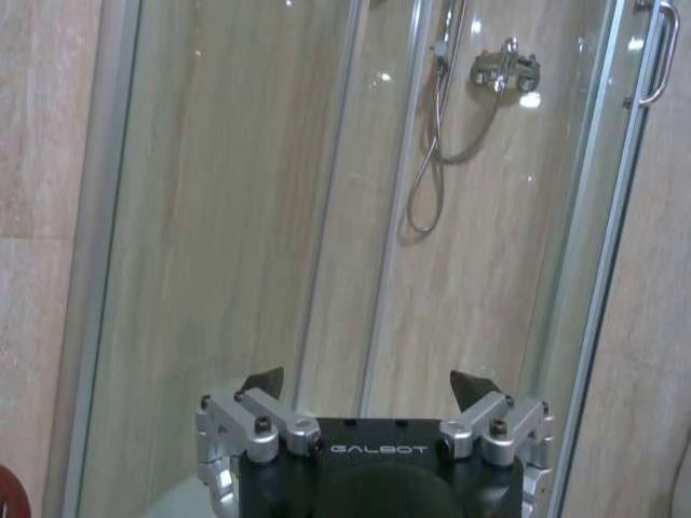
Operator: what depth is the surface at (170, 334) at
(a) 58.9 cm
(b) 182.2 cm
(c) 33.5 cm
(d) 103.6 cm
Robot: a
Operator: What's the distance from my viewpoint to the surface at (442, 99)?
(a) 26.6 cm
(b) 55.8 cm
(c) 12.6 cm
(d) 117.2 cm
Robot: d
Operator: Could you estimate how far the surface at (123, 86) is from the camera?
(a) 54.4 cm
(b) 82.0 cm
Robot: a
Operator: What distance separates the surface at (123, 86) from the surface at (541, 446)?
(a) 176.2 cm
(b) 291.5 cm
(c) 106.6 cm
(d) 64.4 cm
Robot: d
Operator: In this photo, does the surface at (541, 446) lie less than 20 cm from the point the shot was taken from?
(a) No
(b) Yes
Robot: b
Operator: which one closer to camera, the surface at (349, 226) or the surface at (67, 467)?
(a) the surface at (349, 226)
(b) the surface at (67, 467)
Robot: b
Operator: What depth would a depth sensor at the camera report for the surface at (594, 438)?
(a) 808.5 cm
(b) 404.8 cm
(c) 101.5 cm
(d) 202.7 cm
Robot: c
